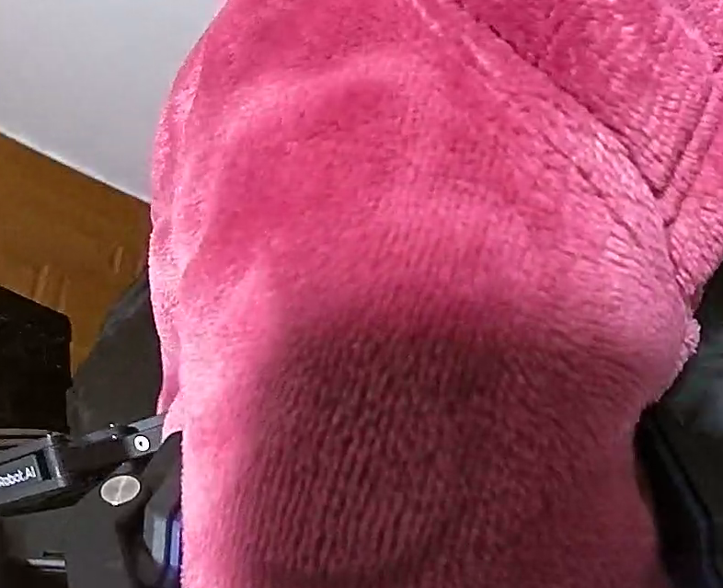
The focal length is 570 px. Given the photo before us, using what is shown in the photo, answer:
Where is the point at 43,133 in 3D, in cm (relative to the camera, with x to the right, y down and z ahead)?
(-121.2, -54.6, 183.5)

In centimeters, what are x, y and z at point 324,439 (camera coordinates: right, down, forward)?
(-0.5, 1.8, 7.0)

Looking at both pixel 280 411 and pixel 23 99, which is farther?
pixel 23 99

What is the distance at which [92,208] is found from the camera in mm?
1924

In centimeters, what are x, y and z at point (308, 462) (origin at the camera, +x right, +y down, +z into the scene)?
(-0.7, 2.1, 7.0)

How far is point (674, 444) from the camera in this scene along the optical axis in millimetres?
84

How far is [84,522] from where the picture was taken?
0.078 m

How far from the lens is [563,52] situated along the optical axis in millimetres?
74

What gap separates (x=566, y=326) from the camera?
72mm

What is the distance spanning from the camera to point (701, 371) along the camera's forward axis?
0.176 metres

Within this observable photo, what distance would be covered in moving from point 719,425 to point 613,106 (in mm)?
146

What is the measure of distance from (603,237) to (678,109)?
0.025 metres

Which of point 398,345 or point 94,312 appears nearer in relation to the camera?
point 398,345

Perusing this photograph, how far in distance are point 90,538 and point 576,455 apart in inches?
2.86

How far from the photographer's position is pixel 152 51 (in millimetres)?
1592

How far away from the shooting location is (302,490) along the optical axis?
7.0cm

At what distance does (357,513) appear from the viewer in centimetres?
6.8

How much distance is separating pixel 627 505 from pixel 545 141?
0.183 feet

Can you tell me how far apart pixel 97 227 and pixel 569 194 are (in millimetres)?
2102

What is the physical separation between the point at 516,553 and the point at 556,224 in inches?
1.76
